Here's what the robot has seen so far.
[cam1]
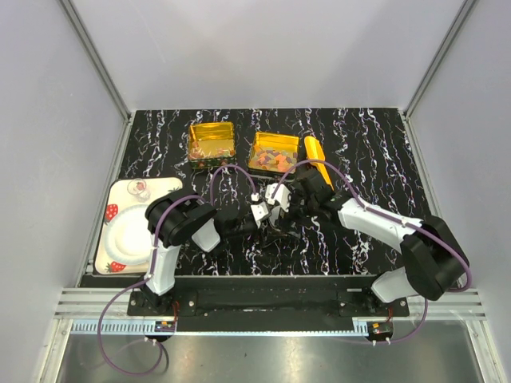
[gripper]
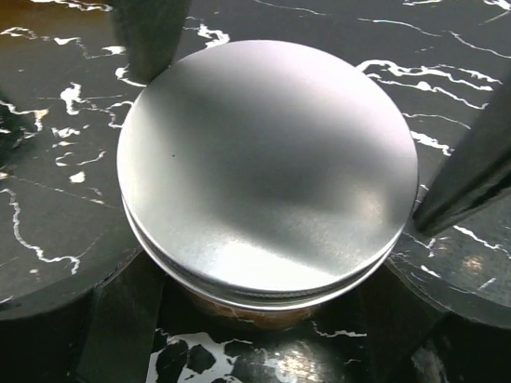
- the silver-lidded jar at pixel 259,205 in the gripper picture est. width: 8.2 centimeters
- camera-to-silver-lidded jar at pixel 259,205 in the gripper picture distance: 9.0 centimeters
